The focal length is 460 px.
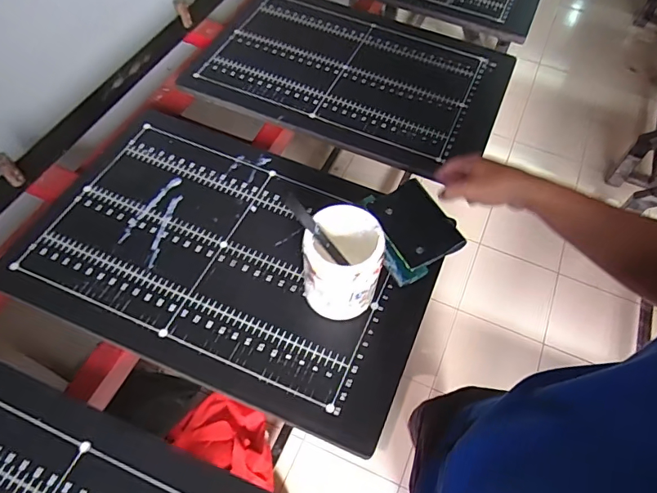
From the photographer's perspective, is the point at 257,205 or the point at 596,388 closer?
the point at 596,388

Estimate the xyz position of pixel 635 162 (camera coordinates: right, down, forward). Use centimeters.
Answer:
(130.5, -35.8, 193.5)

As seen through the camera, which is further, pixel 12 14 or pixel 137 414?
pixel 137 414

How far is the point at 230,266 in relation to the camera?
707mm

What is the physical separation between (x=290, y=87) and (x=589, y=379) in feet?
2.57

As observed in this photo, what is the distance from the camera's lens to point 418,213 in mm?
756

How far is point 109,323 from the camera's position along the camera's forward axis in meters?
0.65

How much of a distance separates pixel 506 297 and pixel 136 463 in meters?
1.53

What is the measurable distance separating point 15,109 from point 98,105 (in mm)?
143

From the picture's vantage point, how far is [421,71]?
3.241 feet

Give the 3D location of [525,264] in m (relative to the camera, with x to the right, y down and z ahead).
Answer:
(0.774, 0.071, 1.788)

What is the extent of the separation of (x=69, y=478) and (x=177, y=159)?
51.0cm

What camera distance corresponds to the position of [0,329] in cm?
95.2

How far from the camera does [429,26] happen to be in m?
1.14

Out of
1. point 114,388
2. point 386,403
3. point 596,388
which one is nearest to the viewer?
point 596,388

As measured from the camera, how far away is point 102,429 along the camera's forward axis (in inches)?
22.70

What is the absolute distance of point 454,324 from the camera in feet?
5.30

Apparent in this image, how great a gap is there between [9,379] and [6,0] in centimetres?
63.2

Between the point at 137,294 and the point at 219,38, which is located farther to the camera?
the point at 219,38

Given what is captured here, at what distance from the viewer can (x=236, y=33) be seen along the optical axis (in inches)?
41.03

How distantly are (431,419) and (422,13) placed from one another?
3.106 feet

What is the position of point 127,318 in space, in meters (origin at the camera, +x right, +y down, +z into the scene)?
(-0.280, 0.101, 0.659)

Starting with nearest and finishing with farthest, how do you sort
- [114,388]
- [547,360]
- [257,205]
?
1. [114,388]
2. [257,205]
3. [547,360]
